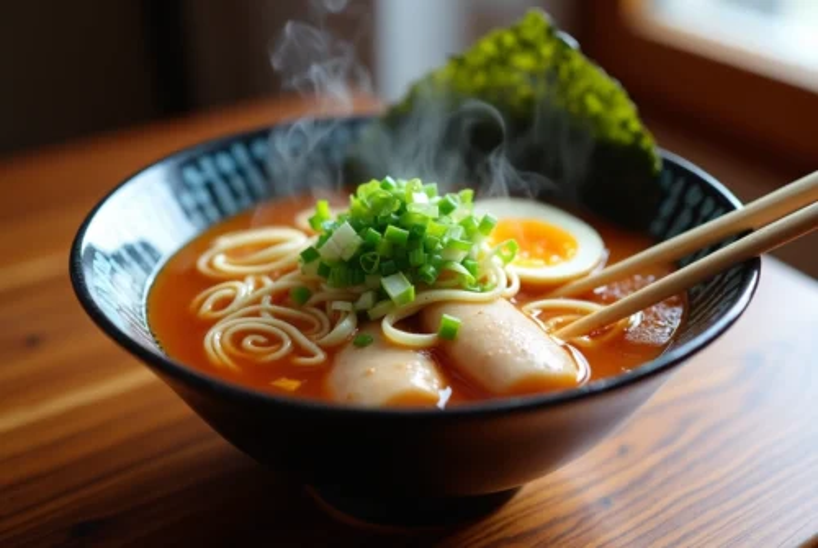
Looking at the scallion garnish and the bowl rim, the one that is larger in reality is the bowl rim.
The camera sees the soft boiled egg at a depth of 50.6 cm.
In camera coordinates, the scallion garnish has a depth of 43.6 cm.
